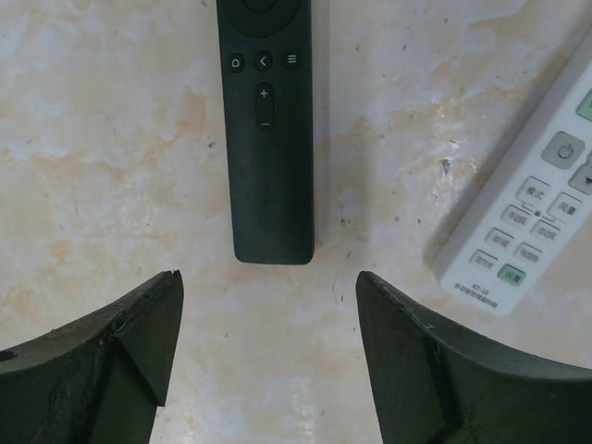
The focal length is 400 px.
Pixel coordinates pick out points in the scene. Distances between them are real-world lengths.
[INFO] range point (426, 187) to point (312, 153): 5 centimetres
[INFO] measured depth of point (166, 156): 19 centimetres
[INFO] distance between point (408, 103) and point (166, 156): 12 centimetres
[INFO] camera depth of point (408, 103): 18 centimetres
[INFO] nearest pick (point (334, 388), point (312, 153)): point (312, 153)
